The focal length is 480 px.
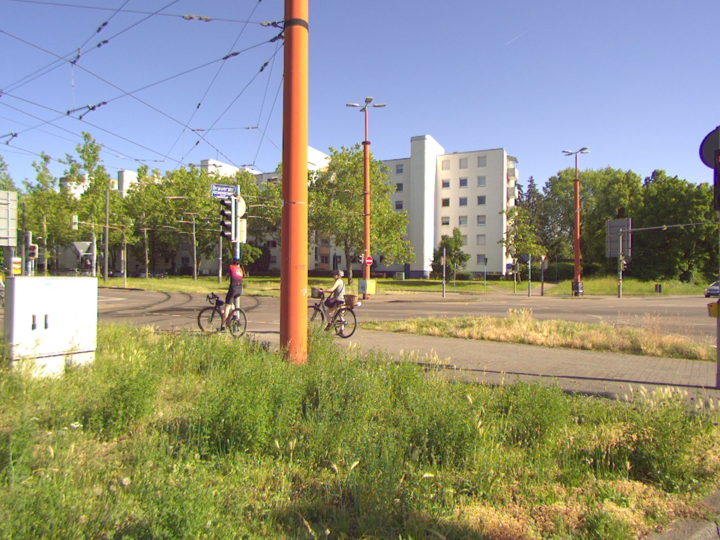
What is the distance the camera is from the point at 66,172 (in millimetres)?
41383

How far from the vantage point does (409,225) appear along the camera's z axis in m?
72.1

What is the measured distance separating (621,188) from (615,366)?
79474 mm

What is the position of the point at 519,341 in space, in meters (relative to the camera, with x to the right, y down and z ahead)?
(3.48, 1.52, 10.88)

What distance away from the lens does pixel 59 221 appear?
67.5m

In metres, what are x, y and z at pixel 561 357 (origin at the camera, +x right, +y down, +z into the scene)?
(3.59, 1.51, 8.95)

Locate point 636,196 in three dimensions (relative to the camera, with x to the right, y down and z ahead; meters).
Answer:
(36.03, -9.24, 66.07)

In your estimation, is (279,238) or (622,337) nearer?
(279,238)

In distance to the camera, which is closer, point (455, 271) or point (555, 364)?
point (555, 364)

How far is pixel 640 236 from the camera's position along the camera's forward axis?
61114 mm

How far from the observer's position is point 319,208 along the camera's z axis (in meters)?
53.0

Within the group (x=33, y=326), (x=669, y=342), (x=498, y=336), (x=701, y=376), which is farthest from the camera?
(x=498, y=336)

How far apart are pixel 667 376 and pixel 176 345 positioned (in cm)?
748

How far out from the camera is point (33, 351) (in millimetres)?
6283

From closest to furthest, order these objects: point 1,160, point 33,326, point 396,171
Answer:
point 33,326 → point 1,160 → point 396,171

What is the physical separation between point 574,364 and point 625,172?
269 ft

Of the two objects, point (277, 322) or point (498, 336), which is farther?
point (498, 336)

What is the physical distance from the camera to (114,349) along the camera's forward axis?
24.6 ft

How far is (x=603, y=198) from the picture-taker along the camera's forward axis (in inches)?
3178

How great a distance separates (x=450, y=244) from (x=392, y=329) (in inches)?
1936

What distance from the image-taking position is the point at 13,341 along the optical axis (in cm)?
604

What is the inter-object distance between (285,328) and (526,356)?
4479mm

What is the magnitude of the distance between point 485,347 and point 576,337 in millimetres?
2364
